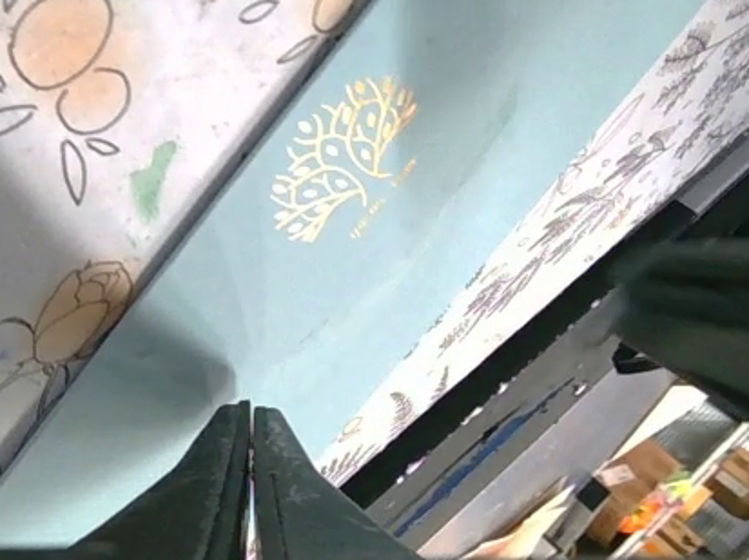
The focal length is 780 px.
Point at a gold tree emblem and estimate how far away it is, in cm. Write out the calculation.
Pixel: (340, 158)
Edges: (304, 242), (378, 81)
Span in pixels = sqrt((378 - 304)^2 + (242 - 81)^2) = 177 px
Real span ≈ 3.1 cm
Depth = focal length * real span / span in pixels = 780 * 3.1 / 177 = 13.7 cm
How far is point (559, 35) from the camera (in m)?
0.156
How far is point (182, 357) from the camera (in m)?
0.141
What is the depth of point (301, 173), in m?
0.129
